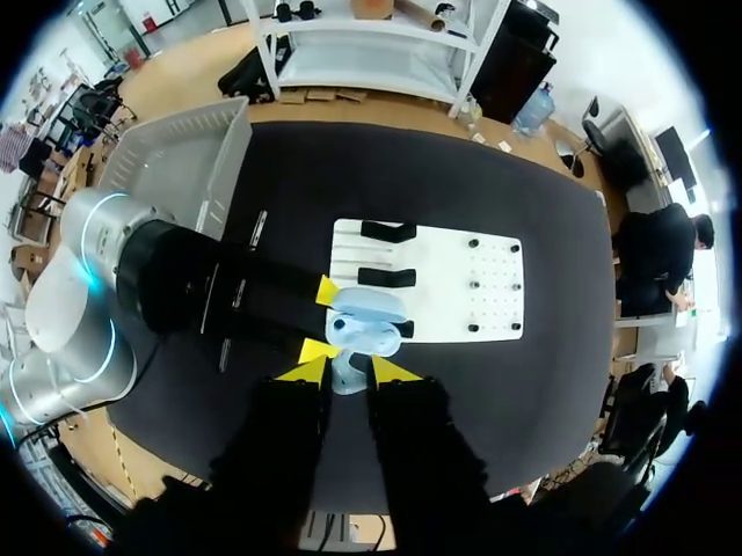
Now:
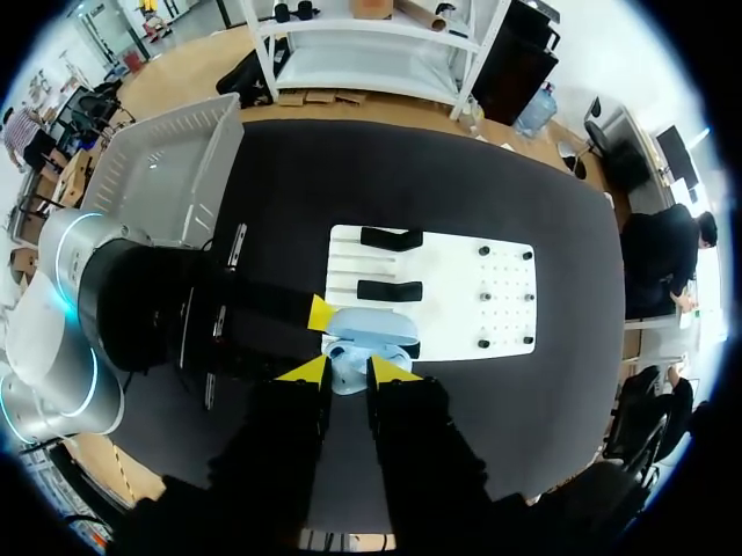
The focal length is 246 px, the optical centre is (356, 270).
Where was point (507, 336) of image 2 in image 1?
[495, 322]
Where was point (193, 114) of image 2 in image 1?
[203, 115]
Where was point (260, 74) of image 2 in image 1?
[262, 72]
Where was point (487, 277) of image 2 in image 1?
[476, 267]
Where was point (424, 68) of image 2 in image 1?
[424, 67]
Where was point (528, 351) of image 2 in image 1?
[516, 337]
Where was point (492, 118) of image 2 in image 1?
[490, 117]
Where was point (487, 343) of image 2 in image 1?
[476, 327]
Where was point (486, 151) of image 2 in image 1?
[479, 151]
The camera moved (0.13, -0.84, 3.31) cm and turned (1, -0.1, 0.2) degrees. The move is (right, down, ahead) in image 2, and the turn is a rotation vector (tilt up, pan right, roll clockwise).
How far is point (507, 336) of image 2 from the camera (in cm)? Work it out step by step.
In image 1: (495, 322)
Lens distortion: too large to triangulate
Depth by eye ≈ 27.7 cm
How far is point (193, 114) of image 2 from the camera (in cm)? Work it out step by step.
In image 1: (203, 115)
Lens distortion: too large to triangulate
Depth by eye ≈ 27.6 cm
